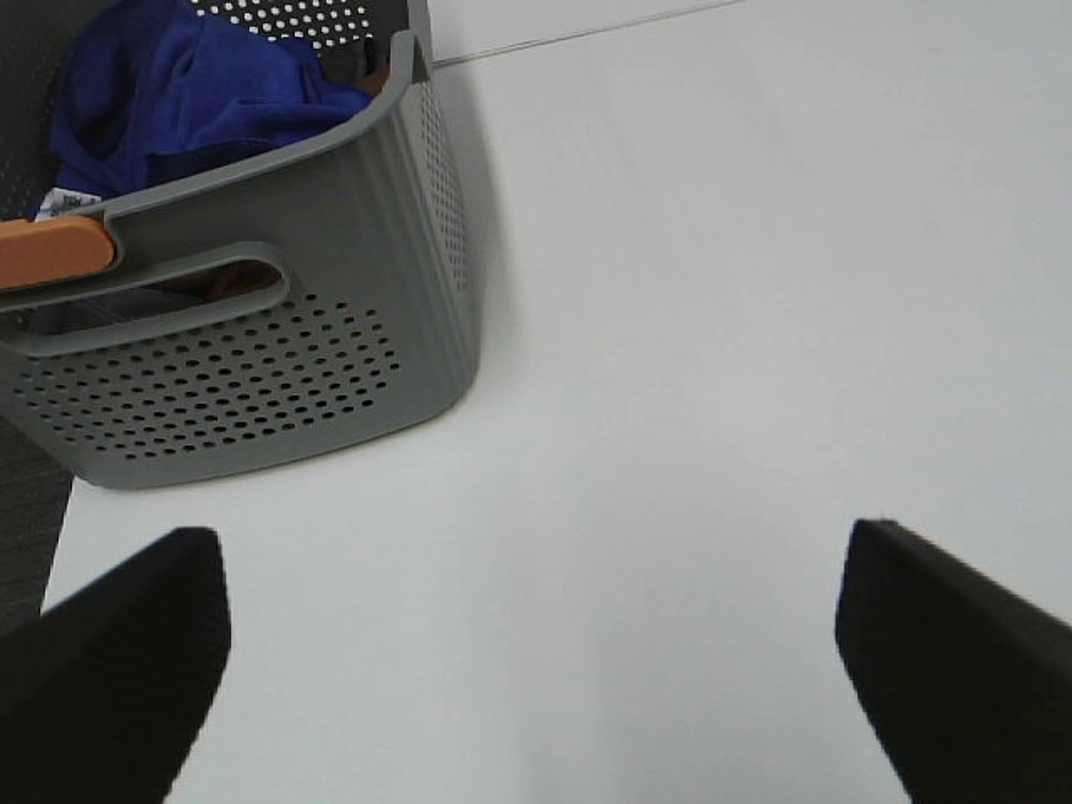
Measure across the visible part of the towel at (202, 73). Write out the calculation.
Actual span ≈ 17.4 cm
Opposite edges: (52, 117), (307, 43)
Apparent span = √((307 - 52)² + (117 - 43)²) = 266 px
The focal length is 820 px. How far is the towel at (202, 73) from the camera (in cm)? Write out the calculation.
Depth = focal length × actual span / apparent span = 820 × 17.4 / 266 = 53.6 cm
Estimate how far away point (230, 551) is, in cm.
42.2
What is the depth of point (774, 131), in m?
0.570
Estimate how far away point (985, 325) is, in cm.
44.2
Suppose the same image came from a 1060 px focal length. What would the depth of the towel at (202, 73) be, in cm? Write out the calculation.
Depth = focal length × actual span / apparent span = 1060 × 17.4 / 266 = 69.3 cm
